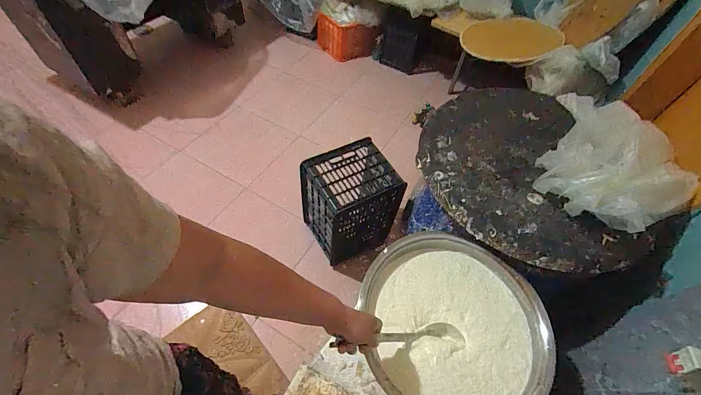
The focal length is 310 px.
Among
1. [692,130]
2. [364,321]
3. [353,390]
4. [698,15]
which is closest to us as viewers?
[364,321]

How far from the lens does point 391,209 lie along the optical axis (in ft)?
4.42

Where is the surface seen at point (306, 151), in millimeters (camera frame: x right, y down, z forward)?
(-289, -304, 2040)

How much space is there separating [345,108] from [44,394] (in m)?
2.19

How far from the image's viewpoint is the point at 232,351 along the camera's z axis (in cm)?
121.9

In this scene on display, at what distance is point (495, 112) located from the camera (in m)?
0.99

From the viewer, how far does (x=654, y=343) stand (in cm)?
68.1

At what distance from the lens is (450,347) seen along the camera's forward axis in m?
0.67

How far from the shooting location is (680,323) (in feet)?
2.10

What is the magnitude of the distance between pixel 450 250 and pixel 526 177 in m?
0.27

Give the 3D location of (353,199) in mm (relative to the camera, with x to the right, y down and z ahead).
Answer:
(11, 8, 1177)

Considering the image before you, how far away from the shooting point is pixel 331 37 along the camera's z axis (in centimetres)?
264.5

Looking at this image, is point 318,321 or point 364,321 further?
point 364,321

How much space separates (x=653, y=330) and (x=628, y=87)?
4.092 feet

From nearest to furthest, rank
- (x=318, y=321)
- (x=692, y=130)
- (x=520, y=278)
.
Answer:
(x=318, y=321) → (x=520, y=278) → (x=692, y=130)

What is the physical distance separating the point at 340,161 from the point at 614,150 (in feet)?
2.80

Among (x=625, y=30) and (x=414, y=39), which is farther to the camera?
(x=414, y=39)

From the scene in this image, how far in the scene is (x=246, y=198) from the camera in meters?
1.76

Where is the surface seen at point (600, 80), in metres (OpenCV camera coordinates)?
(1.238, -0.578, 1.529)

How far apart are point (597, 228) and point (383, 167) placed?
72.2 cm

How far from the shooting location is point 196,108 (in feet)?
6.12

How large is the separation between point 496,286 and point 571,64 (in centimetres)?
141.5
